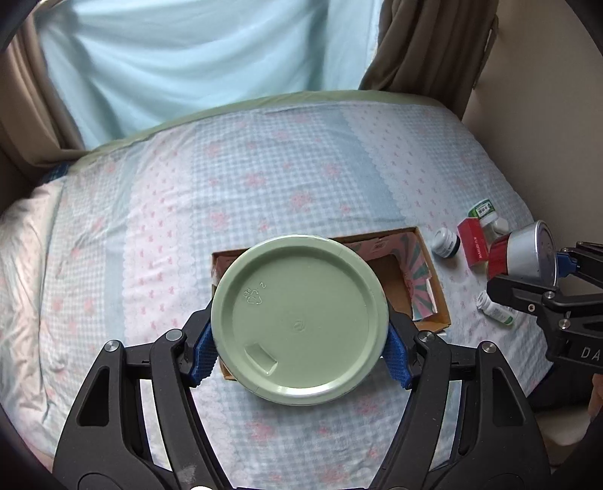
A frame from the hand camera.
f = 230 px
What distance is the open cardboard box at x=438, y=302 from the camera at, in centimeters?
Approx. 28.7 cm.
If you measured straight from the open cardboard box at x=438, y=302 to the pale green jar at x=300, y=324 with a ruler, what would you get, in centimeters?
Approx. 29.7 cm.
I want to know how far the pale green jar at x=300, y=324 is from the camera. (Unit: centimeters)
Approx. 8.2 cm.
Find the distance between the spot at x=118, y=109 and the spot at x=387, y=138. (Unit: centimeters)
Approx. 103.1 cm.
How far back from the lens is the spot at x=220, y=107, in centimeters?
Approx. 61.2 cm.
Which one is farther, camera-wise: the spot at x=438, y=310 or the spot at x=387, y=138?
The spot at x=387, y=138.
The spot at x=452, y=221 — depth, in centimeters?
Approx. 45.8 cm.
